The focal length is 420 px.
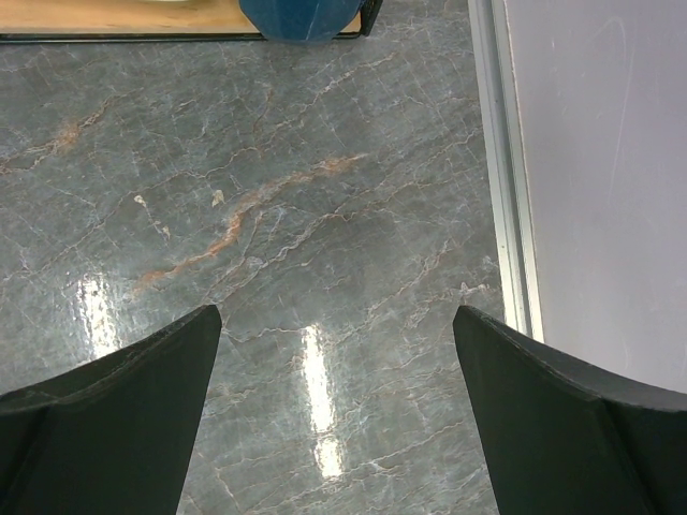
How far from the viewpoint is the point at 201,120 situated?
0.866 ft

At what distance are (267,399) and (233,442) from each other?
0.04m

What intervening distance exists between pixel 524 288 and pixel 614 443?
0.873ft

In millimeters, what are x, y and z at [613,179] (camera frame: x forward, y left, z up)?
(258, -169, 49)

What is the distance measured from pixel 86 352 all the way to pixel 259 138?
0.17 m

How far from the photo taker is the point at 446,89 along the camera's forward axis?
28.5 cm

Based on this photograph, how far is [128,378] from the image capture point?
0.287 ft

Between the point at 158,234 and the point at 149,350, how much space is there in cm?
18.0

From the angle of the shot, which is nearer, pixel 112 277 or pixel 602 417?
pixel 602 417

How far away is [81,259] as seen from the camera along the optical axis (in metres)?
0.26

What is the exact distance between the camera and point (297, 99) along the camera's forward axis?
0.27m

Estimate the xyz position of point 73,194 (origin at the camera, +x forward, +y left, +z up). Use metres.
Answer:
(0.256, 0.165, 0.039)

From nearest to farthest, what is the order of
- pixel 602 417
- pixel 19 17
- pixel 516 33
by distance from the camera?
pixel 602 417 → pixel 19 17 → pixel 516 33

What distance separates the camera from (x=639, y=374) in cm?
26.3

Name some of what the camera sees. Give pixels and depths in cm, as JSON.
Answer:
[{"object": "table", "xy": [269, 237], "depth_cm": 27.3}]

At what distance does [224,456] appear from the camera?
10.85 inches

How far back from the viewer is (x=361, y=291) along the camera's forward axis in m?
0.28

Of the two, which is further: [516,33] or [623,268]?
[516,33]
